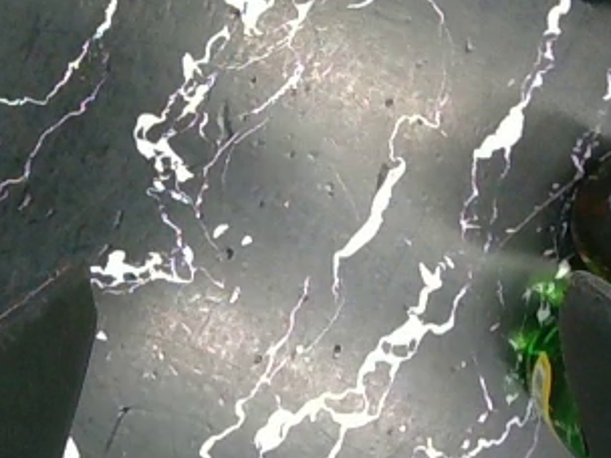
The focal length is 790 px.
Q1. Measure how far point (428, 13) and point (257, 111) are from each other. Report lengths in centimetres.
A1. 8.2 centimetres

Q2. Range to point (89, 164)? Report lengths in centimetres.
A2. 31.4 centimetres

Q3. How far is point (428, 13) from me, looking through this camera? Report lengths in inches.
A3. 12.6 inches

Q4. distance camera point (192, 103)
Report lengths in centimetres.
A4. 31.5 centimetres

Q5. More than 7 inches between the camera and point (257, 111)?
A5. yes

